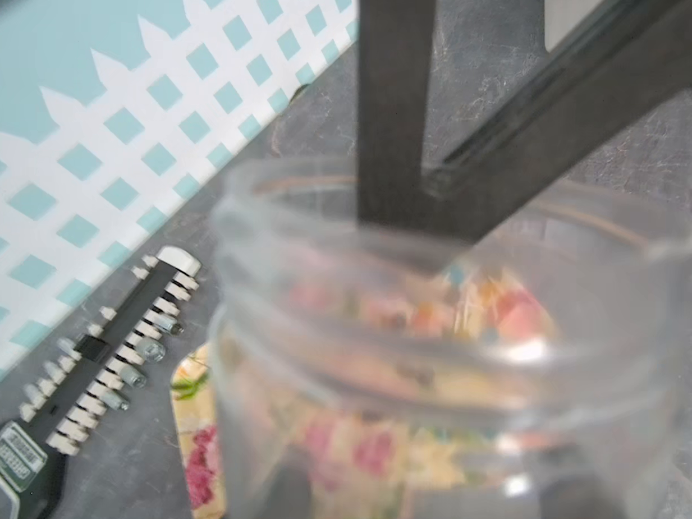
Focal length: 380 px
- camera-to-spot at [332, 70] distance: 0.590 metres
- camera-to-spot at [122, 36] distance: 0.478 metres
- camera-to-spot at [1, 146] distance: 0.455 metres
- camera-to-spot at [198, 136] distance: 0.568 metres
